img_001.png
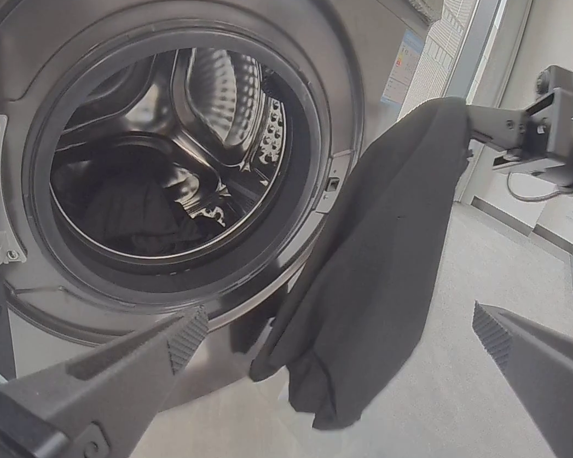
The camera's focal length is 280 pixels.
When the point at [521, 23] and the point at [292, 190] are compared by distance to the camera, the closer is the point at [292, 190].
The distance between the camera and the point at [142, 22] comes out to 162 millimetres.
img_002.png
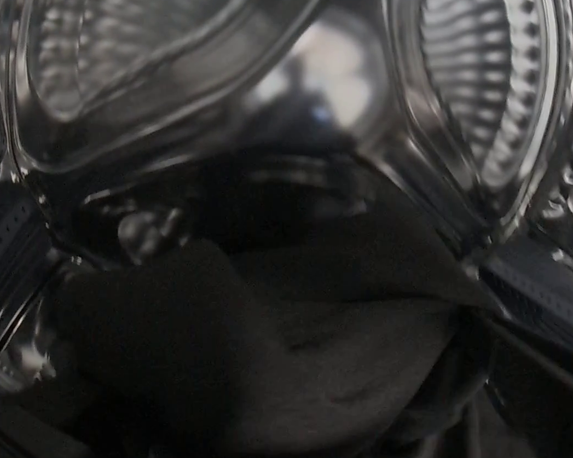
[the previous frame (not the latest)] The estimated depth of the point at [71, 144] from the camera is 418 millimetres.
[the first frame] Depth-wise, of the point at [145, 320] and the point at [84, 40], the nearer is the point at [84, 40].
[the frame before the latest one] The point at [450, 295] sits 1010 millimetres from the camera.
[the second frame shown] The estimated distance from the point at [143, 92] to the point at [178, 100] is 27 millimetres.
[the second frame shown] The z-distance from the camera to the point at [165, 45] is 142 millimetres.
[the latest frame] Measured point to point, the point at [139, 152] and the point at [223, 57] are 90 millimetres apart.
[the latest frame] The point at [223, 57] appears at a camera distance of 143 millimetres.
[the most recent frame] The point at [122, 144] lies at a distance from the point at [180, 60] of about 74 millimetres.
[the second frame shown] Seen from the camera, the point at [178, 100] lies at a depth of 161 millimetres.
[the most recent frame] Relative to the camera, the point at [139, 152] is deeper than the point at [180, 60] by 38 millimetres.
